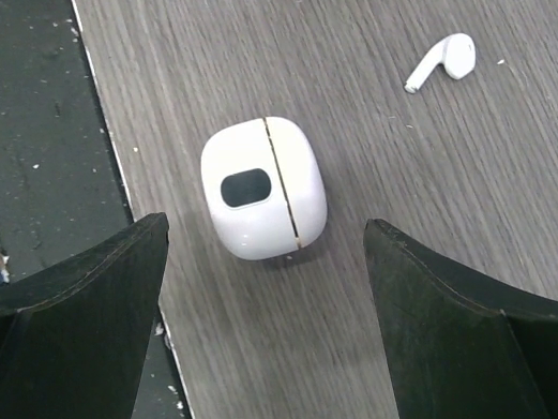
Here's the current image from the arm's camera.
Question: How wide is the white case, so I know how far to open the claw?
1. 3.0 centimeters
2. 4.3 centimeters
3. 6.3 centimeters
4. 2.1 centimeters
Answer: 2

